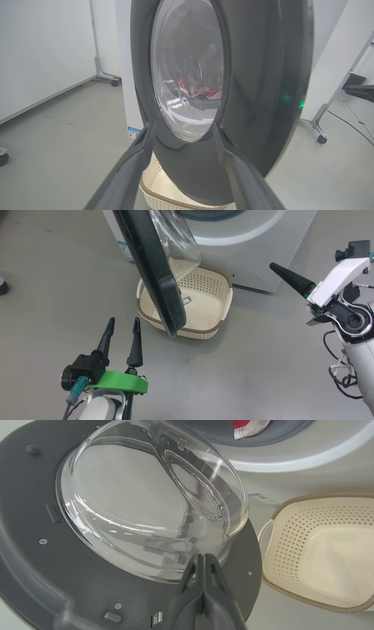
What is the Euclidean distance between the surface at 287,571 and the surface at 329,615, in centimeters? Tell me briefly.
Close to 16.3 centimeters.
Pick the farther one: the surface at 369,484 or the surface at 287,571. Answer in a sentence.
The farther one is the surface at 287,571.
Figure out whether the surface at 329,615 or the surface at 371,480 is nearer the camera. Answer in a sentence.
That's the surface at 371,480.
Tell me the distance between the surface at 332,478 and the surface at 228,433. (in centimeters) Tell me briefly.
23.8 centimeters or so.
Let me know the depth of the surface at 332,478. (in centimeters) Answer in a sentence.
I'd say 46.1 centimeters.
